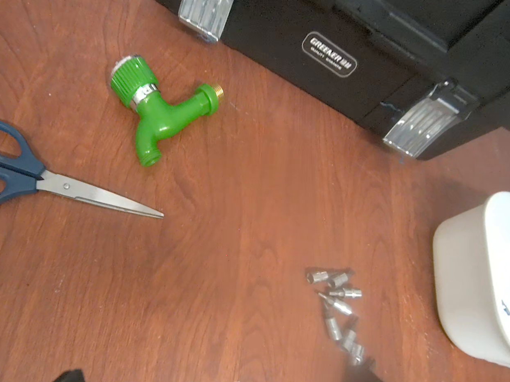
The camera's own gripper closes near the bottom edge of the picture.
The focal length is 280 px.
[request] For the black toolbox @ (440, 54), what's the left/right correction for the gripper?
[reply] Maybe 196 millimetres right.
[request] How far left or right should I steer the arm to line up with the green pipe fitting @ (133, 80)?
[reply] I'd say 71 millimetres left.
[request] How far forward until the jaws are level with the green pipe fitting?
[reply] 199 millimetres in the pointing direction.
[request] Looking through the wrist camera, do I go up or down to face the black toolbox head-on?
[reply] Nudge it up.
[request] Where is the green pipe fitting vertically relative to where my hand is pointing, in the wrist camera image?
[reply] Around 81 millimetres up, I think.
